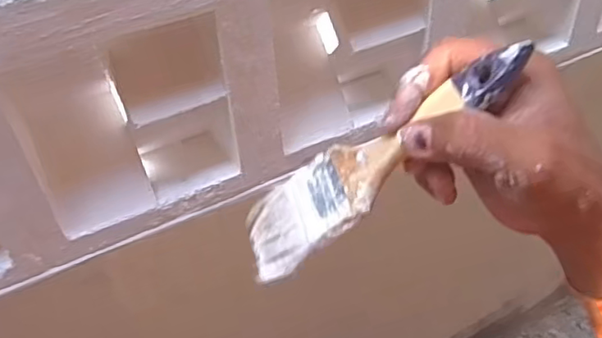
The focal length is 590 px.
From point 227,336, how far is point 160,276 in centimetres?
13.9

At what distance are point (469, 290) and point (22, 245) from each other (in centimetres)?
70.9

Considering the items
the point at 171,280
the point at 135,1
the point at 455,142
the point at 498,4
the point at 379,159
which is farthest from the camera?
the point at 171,280

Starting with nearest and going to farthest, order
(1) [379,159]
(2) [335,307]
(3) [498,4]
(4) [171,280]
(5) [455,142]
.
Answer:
(5) [455,142]
(1) [379,159]
(3) [498,4]
(4) [171,280]
(2) [335,307]

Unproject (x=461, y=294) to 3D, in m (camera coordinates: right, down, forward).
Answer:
(0.260, 0.204, 0.957)

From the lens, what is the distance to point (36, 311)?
71.1 centimetres

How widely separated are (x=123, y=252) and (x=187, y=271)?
0.10 m

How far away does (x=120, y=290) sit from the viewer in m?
0.79

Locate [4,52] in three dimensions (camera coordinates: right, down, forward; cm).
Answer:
(-19.0, -7.5, 37.9)

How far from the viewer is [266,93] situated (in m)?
0.50

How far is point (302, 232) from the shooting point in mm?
338

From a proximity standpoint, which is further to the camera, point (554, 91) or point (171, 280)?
point (171, 280)

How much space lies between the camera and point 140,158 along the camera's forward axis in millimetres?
517

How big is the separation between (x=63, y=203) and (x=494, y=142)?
0.36 meters

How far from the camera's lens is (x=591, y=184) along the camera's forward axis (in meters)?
0.29

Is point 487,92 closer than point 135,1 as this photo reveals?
Yes

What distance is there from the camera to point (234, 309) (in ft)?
2.87

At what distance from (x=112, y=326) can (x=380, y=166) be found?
0.59m

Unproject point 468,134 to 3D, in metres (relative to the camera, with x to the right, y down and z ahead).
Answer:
(0.077, -0.016, 0.273)

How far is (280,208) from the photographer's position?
35.3cm

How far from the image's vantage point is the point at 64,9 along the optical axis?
0.38 m

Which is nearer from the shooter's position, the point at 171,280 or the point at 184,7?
the point at 184,7

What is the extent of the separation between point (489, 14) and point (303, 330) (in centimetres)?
53.2
